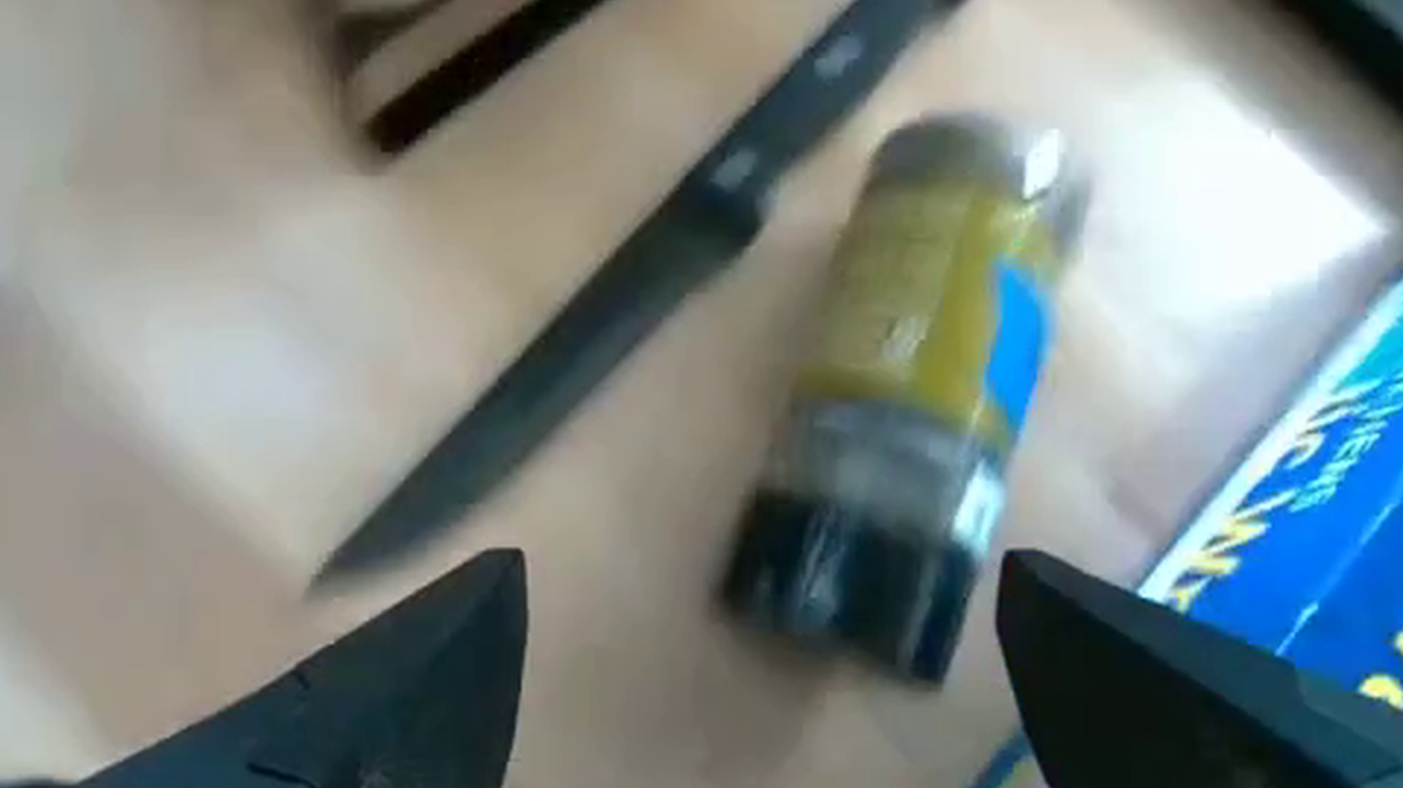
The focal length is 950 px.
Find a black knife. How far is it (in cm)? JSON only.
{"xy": [698, 232], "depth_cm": 20.6}
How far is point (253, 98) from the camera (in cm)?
20.2
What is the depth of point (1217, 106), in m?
0.24
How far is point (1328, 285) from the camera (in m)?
0.23
